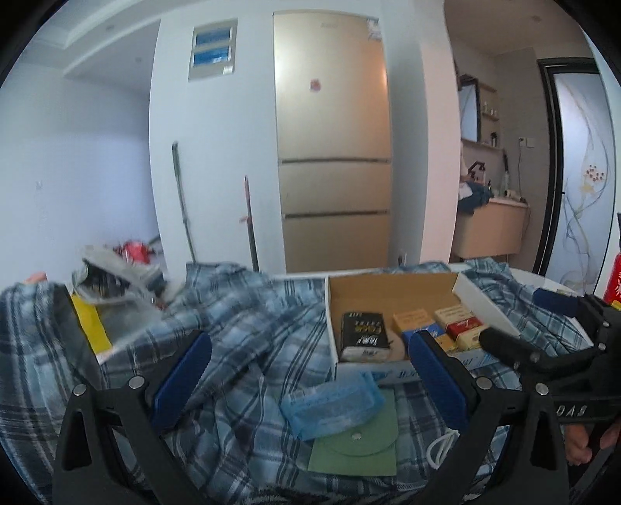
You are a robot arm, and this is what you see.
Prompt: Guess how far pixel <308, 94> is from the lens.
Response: It's 85.3 centimetres away.

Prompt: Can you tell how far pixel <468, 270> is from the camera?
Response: 39.1 centimetres.

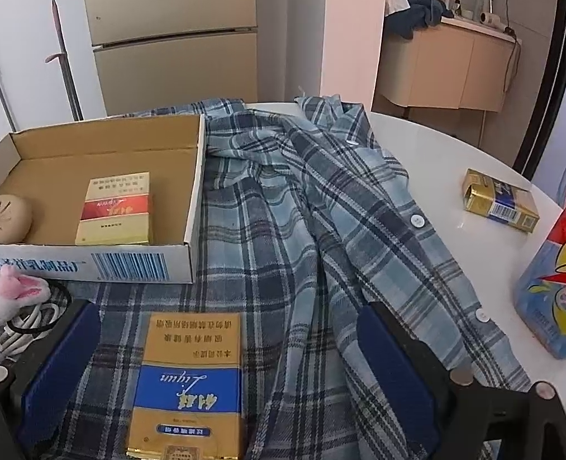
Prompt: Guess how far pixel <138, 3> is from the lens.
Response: It's 78.0 centimetres away.

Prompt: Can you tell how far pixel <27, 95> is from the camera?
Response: 124.9 centimetres.

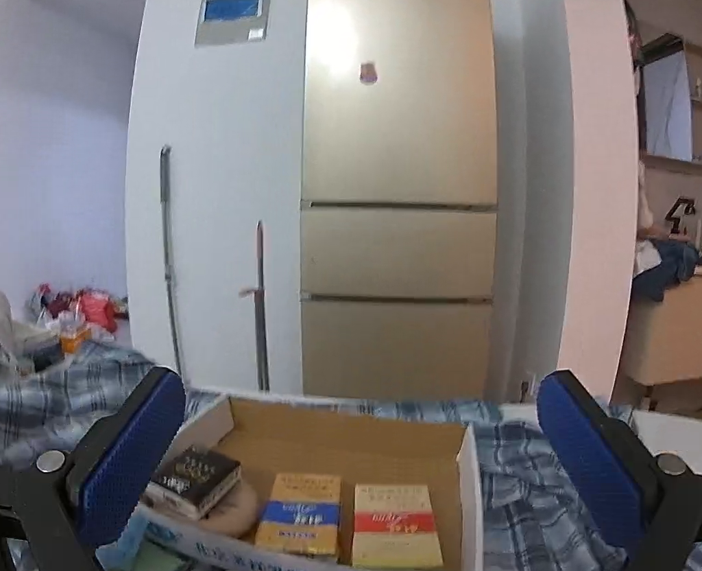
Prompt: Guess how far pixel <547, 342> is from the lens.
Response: It's 129.6 centimetres away.

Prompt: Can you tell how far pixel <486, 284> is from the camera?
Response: 109.0 centimetres.

